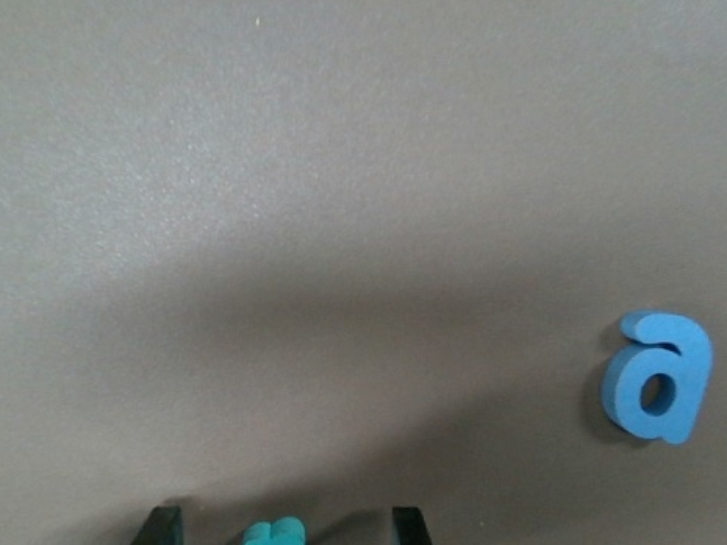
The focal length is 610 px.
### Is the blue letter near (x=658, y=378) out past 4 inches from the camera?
Yes.

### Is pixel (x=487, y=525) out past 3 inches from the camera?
Yes.

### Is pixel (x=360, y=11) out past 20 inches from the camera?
No.

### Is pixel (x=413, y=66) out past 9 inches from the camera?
No.

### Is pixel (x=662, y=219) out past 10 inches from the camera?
No.

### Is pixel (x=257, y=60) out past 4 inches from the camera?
Yes.

